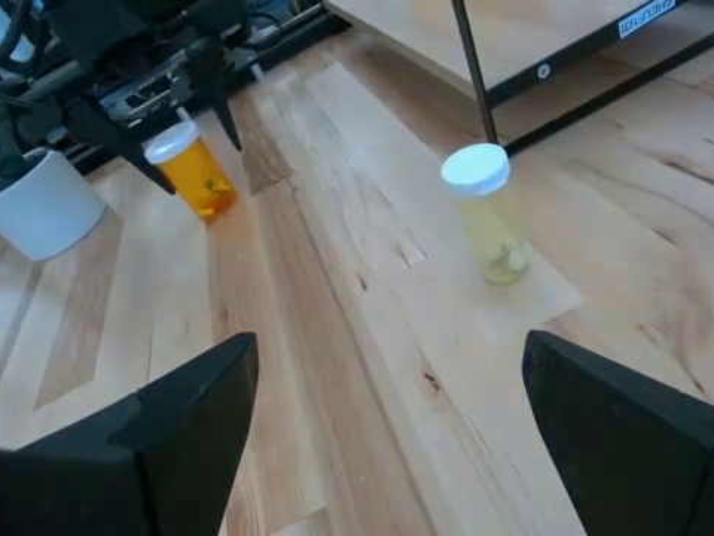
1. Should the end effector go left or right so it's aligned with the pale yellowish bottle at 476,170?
The lateral correction needed for the pale yellowish bottle at 476,170 is to the right.
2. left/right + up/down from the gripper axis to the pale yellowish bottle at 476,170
Aligning the claw with the pale yellowish bottle at 476,170 in the gripper's own frame takes 1.6 in to the right and 1.0 in up.
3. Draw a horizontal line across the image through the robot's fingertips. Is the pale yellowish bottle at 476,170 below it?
No.
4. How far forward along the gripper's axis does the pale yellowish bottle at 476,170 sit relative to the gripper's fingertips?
Depth-wise, along the approach, the pale yellowish bottle at 476,170 lies in front of the fingers by 3.7 in.
